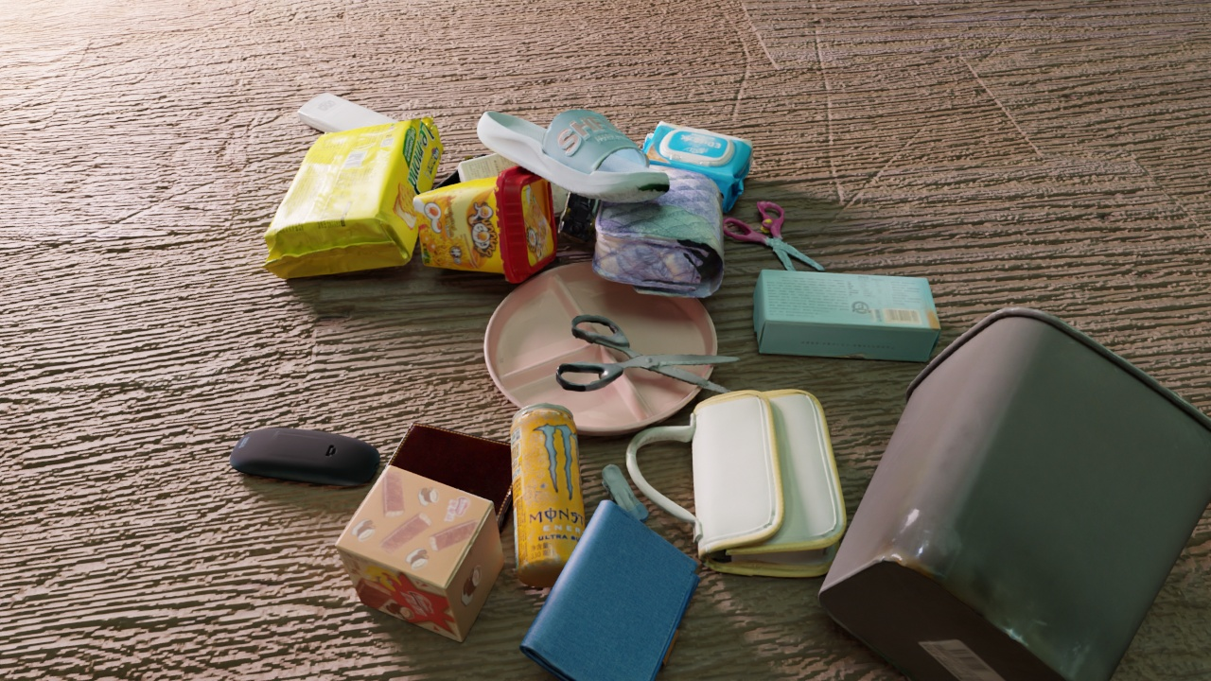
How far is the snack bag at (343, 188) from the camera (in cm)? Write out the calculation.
Opposite edges: (265, 230), (418, 230)
Physical size ~ 17.3 cm
Apparent size = 418 - 265 = 153 px
Focal length ~ 870 px
Distance = focal length * physical size / apparent size = 870 * 17.3 / 153 = 98.4 cm
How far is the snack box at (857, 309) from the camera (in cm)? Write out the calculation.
Opposite edges: (752, 311), (938, 320)
Physical size ~ 18.7 cm
Apparent size = sqrt((938 - 752)**2 + (320 - 311)**2) = 186 px
Distance = focal length * physical size / apparent size = 870 * 18.7 / 186 = 87.5 cm
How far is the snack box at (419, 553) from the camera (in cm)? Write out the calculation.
Opposite edges: (349, 520), (497, 578)
Physical size ~ 12.3 cm
Apparent size = sqrt((497 - 349)**2 + (578 - 520)**2) = 159 px
Distance = focal length * physical size / apparent size = 870 * 12.3 / 159 = 67.3 cm
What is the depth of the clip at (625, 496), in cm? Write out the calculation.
Opposite edges: (604, 466), (641, 521)
Physical size ~ 5.7 cm
Apparent size = sqrt((641 - 604)**2 + (521 - 466)**2) = 66 px
Distance = focal length * physical size / apparent size = 870 * 5.7 / 66 = 75.1 cm
